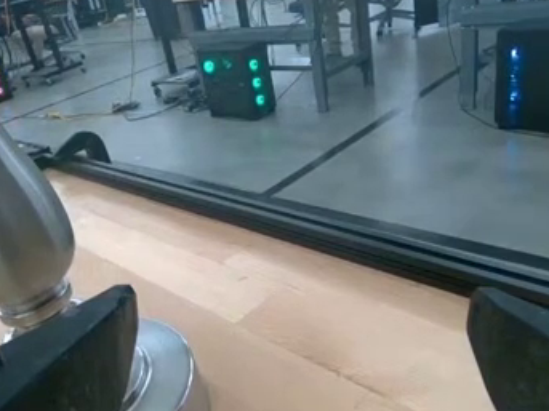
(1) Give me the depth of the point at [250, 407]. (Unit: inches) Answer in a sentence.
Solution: The camera is separated from the point at [250, 407] by 11 in.
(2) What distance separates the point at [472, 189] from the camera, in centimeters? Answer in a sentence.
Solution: The point at [472, 189] sits 191 cm from the camera.
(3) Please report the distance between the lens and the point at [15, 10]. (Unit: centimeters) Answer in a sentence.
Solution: The point at [15, 10] appears at a camera distance of 363 cm.
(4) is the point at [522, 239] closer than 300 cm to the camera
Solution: yes
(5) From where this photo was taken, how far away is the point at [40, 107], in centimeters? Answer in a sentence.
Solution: The point at [40, 107] appears at a camera distance of 343 cm.
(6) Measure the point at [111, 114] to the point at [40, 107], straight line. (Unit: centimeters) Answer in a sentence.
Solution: The distance of the point at [111, 114] from the point at [40, 107] is about 49 cm.
